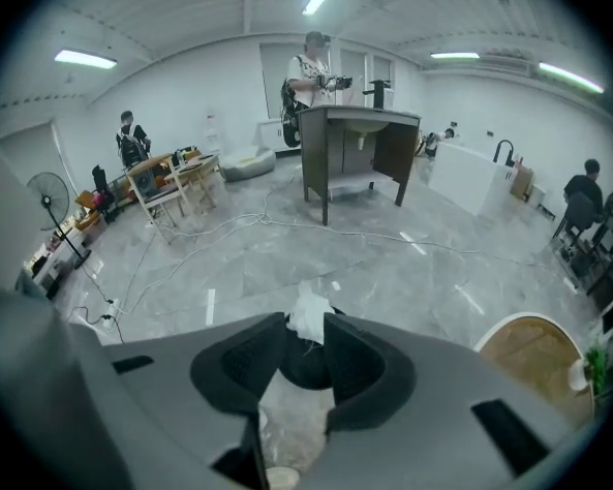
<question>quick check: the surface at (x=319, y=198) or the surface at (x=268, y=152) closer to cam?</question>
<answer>surface at (x=319, y=198)</answer>
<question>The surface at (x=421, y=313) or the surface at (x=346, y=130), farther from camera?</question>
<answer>surface at (x=346, y=130)</answer>
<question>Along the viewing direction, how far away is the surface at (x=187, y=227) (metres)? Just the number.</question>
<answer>1.24</answer>
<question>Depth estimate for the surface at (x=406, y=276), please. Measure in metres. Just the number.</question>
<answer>0.74</answer>
